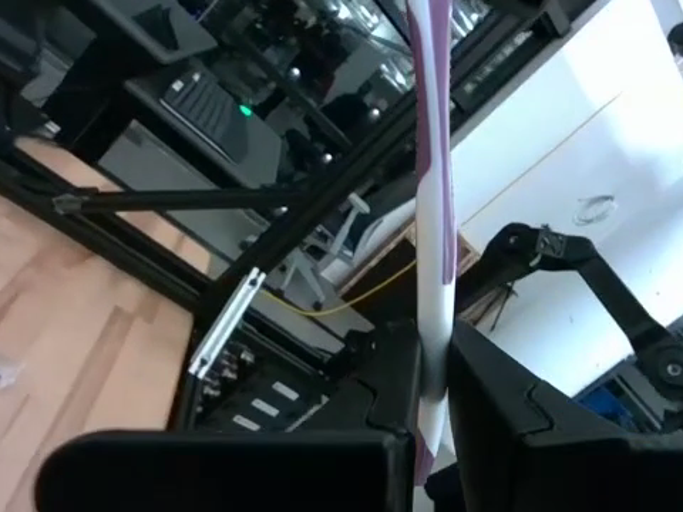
When you look at this photo, can you tell me which of the two, point (x=360, y=241) or point (x=100, y=383), is positioned farther away from the camera that took it?
Point (x=360, y=241).
the depth at point (x=332, y=381)? A rough figure will do.
Roughly 0.7 metres.
Range to point (x=643, y=252)? A rough figure will do.
Roughly 2.8 metres.
How much distance separates the camera from point (x=300, y=356)? A rough figure will do.
Roughly 0.8 metres.
